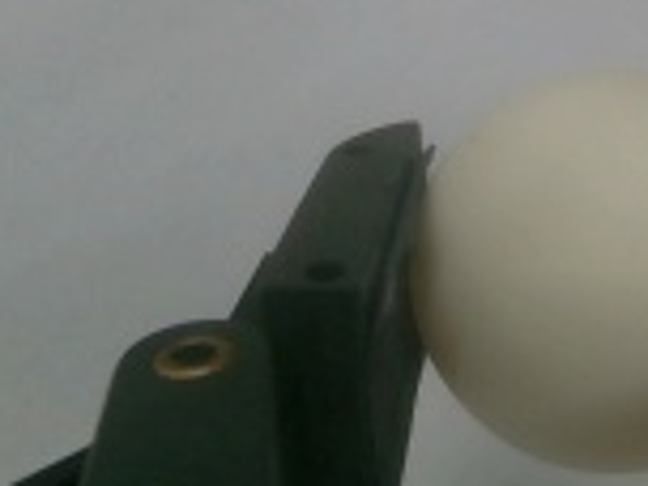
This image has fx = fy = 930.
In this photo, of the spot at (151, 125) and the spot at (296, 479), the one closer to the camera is the spot at (296, 479).
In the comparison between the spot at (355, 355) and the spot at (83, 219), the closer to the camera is the spot at (355, 355).
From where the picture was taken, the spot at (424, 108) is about 196 mm away.
